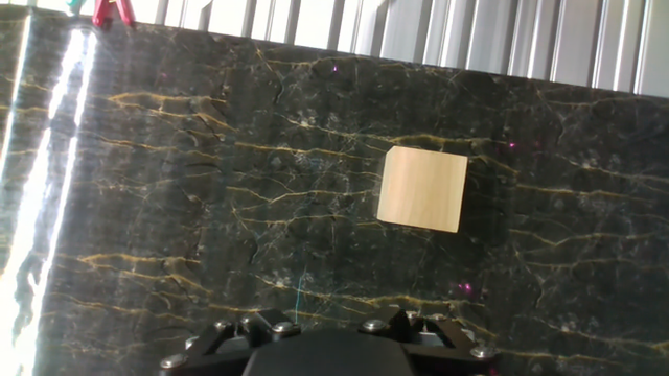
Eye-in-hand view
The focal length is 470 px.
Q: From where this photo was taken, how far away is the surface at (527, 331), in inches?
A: 16.7
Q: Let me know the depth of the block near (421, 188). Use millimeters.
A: 371
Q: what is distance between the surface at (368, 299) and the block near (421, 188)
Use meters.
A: 0.119
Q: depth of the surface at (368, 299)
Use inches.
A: 16.7
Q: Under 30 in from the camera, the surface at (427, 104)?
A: Yes.
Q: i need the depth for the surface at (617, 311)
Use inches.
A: 16.8
